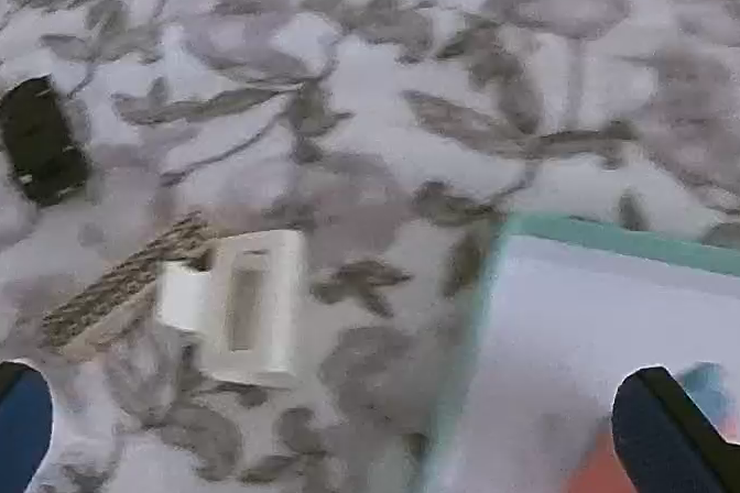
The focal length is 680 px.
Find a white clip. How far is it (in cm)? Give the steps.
Location: (243, 306)
Opposite edges: (222, 380), (235, 236)
Size in pixels = √((235 − 222)² + (380 − 236)²) = 145 px
Real size ≈ 5.2 cm
Distance from the camera = focal length × real size / size in pixels = 680 × 5.2 / 145 = 24.4 cm
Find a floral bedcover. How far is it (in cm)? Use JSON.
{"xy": [371, 37], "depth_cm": 29.9}
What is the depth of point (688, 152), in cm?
25.3
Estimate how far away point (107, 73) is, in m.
0.329
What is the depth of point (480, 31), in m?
0.289
